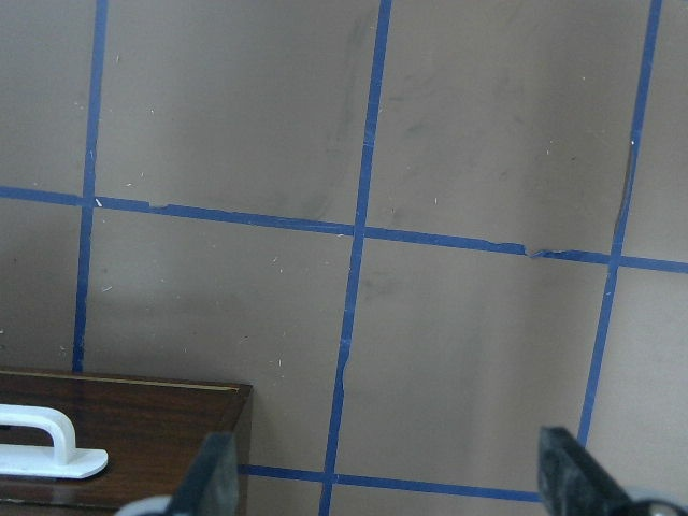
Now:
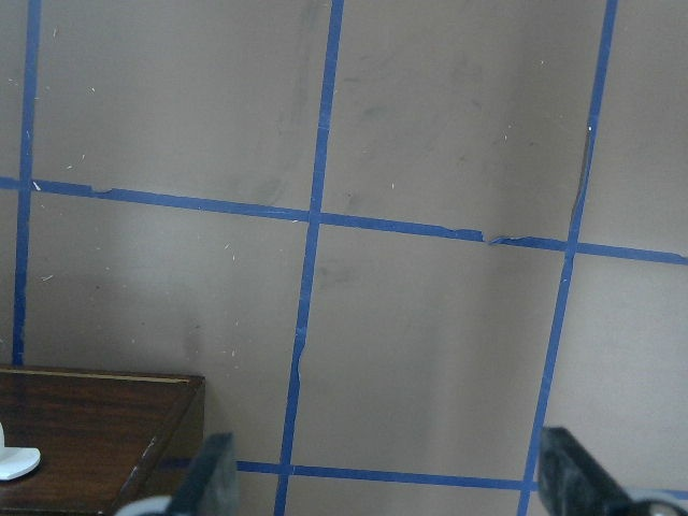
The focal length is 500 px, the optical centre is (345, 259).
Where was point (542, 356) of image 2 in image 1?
[585, 369]
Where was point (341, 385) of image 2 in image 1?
[384, 395]
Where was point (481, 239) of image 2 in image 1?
[523, 252]
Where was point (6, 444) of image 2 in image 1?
[76, 445]
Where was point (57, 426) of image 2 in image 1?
[120, 429]
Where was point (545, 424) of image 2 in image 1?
[589, 437]
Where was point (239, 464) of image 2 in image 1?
[284, 472]
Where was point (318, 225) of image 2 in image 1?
[363, 238]
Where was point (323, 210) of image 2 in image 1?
[367, 224]
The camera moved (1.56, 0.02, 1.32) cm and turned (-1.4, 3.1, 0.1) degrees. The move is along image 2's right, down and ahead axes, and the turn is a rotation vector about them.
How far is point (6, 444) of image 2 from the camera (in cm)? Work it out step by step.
In image 1: (76, 445)
Lens distortion: small
With the camera's turn undone = (76, 445) rotated by (1.4, -3.1, -0.1) degrees = (43, 437)
Parallax in x = 43 - 6 = 37 px
Pixels from centre = 43 - 345 = -302 px
Depth = (focal length * move right - pixels from centre * move ahead) / parallax = (500 * 1.56 - (-302) * 1.32) / 37 = (780 - (-398.64)) / 37 = 1178.64 / 37 = 31.9 cm
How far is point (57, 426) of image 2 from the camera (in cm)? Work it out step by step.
In image 1: (120, 429)
Lens distortion: small
With the camera's turn undone = (120, 429) rotated by (1.4, -3.1, -0.1) degrees = (89, 420)
Parallax in x = 89 - 57 = 32 px
Pixels from centre = 89 - 345 = -256 px
Depth = (focal length * move right - pixels from centre * move ahead) / parallax = (500 * 1.56 - (-256) * 1.32) / 32 = (780 - (-337.92)) / 32 = 1117.92 / 32 = 34.9 cm
